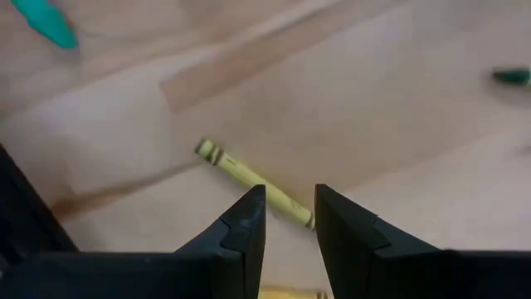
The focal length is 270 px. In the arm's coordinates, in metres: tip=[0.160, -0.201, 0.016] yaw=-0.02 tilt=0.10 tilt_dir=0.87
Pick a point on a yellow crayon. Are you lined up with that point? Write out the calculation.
Yellow crayon: pixel (250, 178)
Going straight down, the gripper lands at: (283, 174)
Error right in the picture ~ -0.017 m
Error up in the picture ~ 0.000 m
Picture right, in the arm's axes = (cos(yaw), sin(yaw)) = (cos(-0.02), sin(-0.02)) = (1.000, -0.020)
Picture up, in the arm's axes = (-sin(yaw), cos(yaw)) = (0.020, 1.000)
Move = error right * picture right + error up * picture up = -0.017 * (1.000, -0.020) + 0.000 * (0.020, 1.000) = (-0.017, 0.000) m
Target = tip + move = (0.160, -0.201) + (-0.017, 0.000) = (0.143, -0.201) m
Length of the move = sqrt((-0.017)**2 + 0.000**2) = 0.017 m
Lined up (within 0.02 m)? 0.017 < 0.02, so yes
